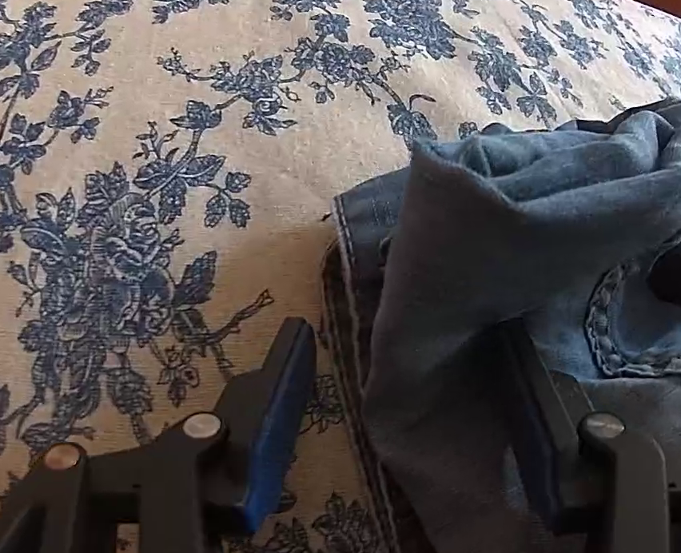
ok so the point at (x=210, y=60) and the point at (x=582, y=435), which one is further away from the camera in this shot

The point at (x=210, y=60) lies farther out.

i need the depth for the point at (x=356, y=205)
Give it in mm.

Estimated at 140 mm.

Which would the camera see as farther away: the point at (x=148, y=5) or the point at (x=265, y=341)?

The point at (x=148, y=5), it's more distant.

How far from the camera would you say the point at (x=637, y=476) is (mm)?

That's 61 mm.

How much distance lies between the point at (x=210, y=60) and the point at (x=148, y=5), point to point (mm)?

I'd say 53 mm.

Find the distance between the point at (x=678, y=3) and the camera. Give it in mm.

It's roughly 1212 mm from the lens.

